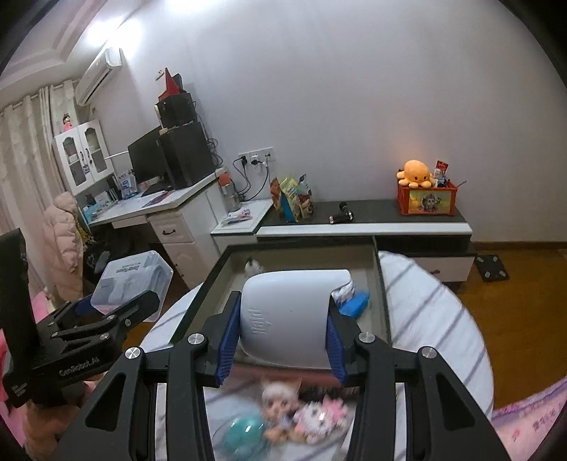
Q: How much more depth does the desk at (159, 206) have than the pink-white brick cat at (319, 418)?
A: 90.0 cm
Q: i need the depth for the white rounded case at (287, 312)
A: 9.7 cm
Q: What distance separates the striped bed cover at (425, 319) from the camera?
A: 24.5 cm
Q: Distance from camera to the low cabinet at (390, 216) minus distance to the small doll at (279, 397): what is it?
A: 85.6 cm
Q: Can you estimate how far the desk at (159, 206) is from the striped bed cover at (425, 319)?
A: 123.7 cm
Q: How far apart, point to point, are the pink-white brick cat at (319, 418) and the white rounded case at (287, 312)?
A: 16.7 cm
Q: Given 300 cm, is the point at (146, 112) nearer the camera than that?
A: yes
